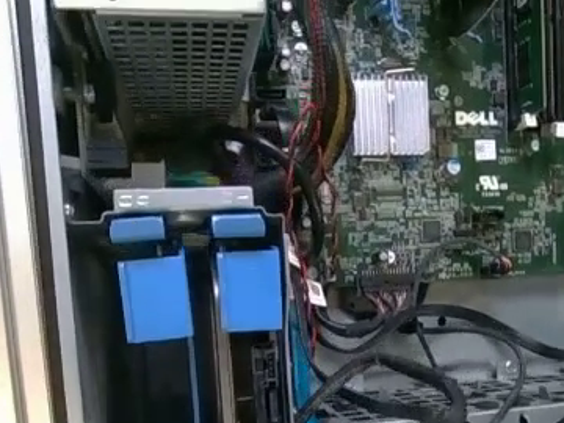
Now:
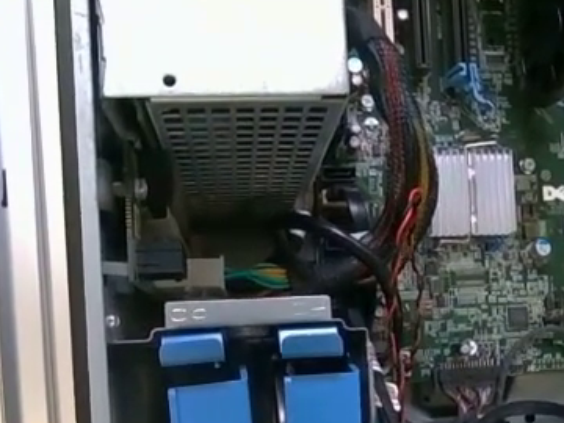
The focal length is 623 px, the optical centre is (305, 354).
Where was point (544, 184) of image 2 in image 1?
[456, 109]
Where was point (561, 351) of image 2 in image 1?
[469, 261]
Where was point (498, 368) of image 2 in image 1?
[413, 275]
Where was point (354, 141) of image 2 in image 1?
[285, 64]
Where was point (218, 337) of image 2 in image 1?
[159, 219]
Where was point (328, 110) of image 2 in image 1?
[249, 27]
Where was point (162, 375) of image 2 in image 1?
[112, 257]
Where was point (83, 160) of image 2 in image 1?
[40, 62]
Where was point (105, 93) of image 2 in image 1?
[56, 4]
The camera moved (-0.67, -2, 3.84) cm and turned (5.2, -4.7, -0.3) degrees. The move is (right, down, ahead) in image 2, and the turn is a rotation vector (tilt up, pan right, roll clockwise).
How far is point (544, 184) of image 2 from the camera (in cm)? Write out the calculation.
Match in image 1: (456, 109)
Lens distortion: small
Corrected for the turn = (456, 109) rotated by (-5.2, 4.7, 0.3) degrees = (507, 168)
Parallax in x = 507 - 544 = -37 px
Pixels from centre = 507 - 305 = 202 px
Depth = (focal length * move right - pixels from centre * move ahead) / parallax = (623 * (-0.67) - 202 * 3.84) / (-37) = (-417.41 - 775.68) / (-37) = -1193.09 / (-37) = 32.2 cm
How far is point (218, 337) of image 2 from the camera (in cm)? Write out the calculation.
Match in image 1: (159, 219)
Lens distortion: small
Corrected for the turn = (159, 219) rotated by (-5.2, 4.7, 0.3) degrees = (214, 278)
Parallax in y = 278 - 337 = -59 px
Pixels from centre = 278 - 354 = -76 px
Depth = (focal length * move down - pixels from centre * move ahead) / parallax = (623 * (-2) - (-76) * 3.84) / (-59) = (-1246 - (-291.84)) / (-59) = -954.16 / (-59) = 16.2 cm
